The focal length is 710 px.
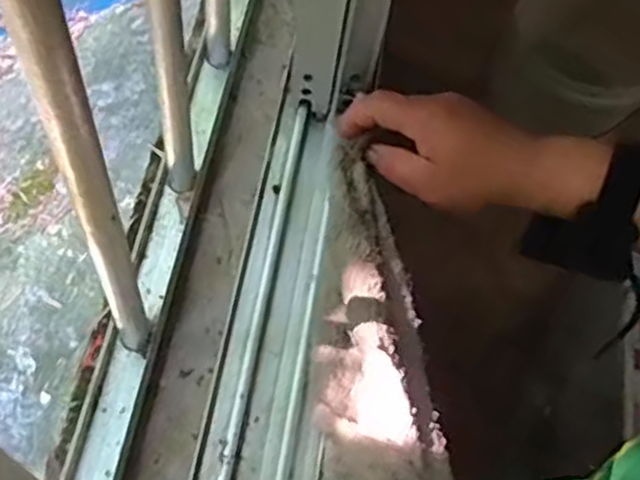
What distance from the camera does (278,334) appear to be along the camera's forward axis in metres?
0.478

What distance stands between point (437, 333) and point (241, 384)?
3.931ft

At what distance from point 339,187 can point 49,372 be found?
1945 mm

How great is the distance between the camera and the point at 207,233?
516 mm

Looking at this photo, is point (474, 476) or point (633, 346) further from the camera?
point (474, 476)

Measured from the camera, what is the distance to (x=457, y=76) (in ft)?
7.980

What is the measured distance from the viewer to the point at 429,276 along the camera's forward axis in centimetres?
158.6

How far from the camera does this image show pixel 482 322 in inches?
62.05

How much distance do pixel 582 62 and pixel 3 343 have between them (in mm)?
1952

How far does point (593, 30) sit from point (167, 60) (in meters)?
1.647

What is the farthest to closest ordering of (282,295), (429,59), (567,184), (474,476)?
(429,59) → (474,476) → (282,295) → (567,184)

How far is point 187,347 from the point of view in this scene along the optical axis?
46.8 cm

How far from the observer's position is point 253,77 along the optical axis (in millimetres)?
601

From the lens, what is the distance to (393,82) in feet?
8.155

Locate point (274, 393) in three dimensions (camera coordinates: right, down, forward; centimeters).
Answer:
(-3.0, 9.9, 45.6)

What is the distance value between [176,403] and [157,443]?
0.027 metres

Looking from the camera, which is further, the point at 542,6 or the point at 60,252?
the point at 60,252

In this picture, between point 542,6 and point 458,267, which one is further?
point 542,6

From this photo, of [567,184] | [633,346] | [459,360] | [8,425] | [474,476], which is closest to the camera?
[567,184]

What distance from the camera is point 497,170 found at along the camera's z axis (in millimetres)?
454

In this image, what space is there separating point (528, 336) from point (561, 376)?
10.9cm

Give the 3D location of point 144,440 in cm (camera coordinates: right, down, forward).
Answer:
(-11.1, 12.6, 43.7)

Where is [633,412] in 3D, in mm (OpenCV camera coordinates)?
(432, 240, 1002)
